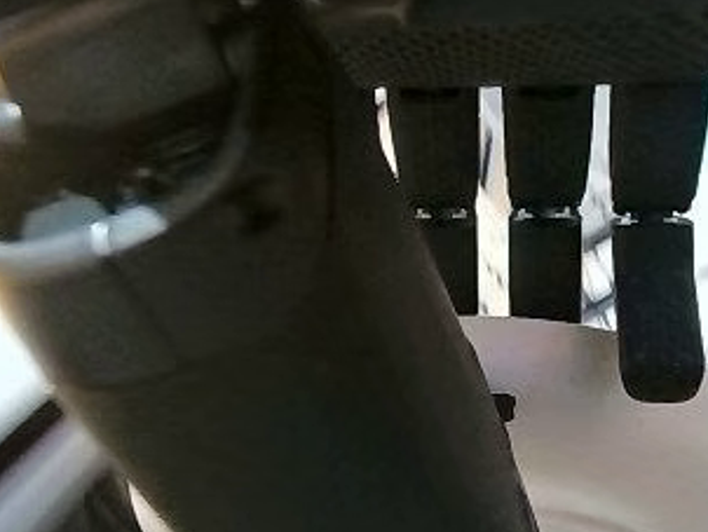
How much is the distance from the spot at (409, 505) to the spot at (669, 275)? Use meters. The distance is about 0.077 meters.
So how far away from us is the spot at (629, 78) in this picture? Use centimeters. 8.1 centimeters or so.
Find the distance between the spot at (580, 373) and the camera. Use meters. 0.121 meters or so.
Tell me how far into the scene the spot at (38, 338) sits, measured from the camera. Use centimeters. Around 5.5 centimeters.
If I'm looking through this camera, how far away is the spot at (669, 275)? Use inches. It's about 4.7 inches away.
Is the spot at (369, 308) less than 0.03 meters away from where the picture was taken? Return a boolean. False
